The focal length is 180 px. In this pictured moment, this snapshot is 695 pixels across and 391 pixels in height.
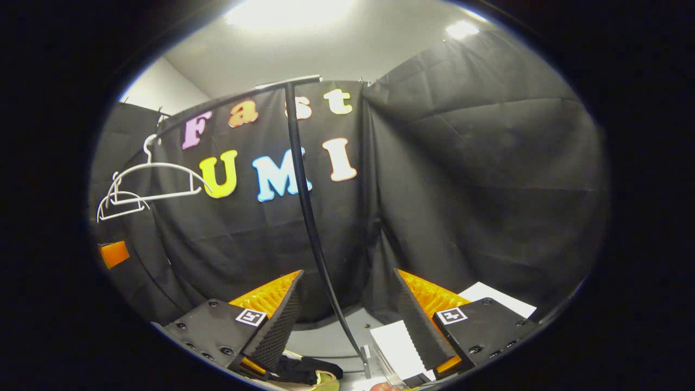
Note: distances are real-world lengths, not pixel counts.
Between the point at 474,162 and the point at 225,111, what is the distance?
1619 millimetres

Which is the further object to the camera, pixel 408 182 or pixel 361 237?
pixel 361 237

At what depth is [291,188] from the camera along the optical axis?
1.014m

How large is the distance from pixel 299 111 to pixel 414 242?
3.948 ft

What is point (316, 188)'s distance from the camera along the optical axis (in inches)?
40.86

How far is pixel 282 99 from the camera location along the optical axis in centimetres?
104.3

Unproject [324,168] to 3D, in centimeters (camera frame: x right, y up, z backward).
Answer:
(-14.6, 22.0, -105.4)

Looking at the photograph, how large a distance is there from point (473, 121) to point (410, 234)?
0.678 m

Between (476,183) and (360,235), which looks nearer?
(476,183)

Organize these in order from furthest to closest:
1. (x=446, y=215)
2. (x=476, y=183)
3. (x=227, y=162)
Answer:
(x=227, y=162), (x=446, y=215), (x=476, y=183)

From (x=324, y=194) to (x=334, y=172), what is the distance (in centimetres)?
16.0

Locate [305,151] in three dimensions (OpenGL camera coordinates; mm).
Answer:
(-264, 342, -1032)

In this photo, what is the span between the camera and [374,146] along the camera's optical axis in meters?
1.078

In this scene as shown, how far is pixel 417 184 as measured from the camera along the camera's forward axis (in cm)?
83.3

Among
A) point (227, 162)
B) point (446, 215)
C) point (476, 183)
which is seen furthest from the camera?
point (227, 162)

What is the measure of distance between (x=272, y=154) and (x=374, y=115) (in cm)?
75.1

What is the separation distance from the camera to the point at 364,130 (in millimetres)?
1127

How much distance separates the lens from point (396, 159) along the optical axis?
92.9 cm

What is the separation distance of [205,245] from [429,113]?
156.3cm

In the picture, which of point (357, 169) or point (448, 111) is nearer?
point (448, 111)

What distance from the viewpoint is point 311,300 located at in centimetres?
100.9

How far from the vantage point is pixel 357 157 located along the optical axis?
110.5cm

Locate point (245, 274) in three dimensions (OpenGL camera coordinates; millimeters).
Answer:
(-684, -563, -909)
